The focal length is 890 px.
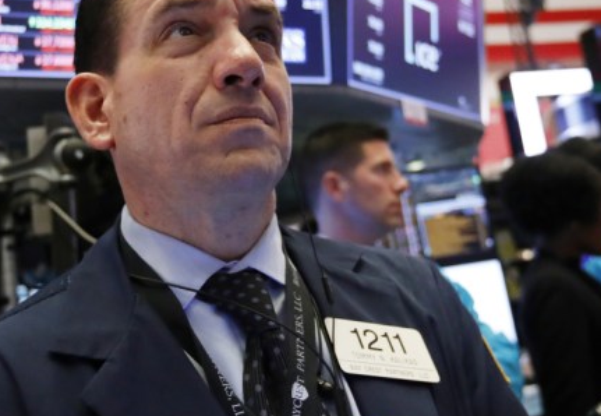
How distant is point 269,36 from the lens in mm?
1452

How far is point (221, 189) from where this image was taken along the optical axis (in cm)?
124

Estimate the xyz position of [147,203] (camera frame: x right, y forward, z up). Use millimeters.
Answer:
(-231, 1330, 7)

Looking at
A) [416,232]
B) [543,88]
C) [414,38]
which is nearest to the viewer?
[414,38]

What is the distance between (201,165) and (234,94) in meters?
0.12

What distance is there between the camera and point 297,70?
2.87 m

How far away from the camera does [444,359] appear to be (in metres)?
1.34

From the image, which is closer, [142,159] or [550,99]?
[142,159]

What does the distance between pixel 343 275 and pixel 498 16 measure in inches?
237

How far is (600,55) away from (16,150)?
3.55m

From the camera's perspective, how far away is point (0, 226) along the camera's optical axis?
216cm

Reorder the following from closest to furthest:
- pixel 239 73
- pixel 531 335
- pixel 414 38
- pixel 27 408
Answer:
pixel 27 408, pixel 239 73, pixel 531 335, pixel 414 38

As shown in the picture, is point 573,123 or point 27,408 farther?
point 573,123

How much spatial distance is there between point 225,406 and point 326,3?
208 centimetres

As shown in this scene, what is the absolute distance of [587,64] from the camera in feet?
17.1

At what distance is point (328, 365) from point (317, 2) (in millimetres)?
1940

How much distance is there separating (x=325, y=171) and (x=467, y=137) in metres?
0.90

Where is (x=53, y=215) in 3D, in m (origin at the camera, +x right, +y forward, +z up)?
(-0.59, 2.09, -0.02)

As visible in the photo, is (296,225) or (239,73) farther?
(296,225)

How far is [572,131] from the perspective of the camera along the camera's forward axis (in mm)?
5351

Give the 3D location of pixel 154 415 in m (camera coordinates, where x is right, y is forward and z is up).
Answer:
(-0.17, 1.04, -0.24)

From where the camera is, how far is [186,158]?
1262 millimetres

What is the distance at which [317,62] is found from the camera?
291 cm
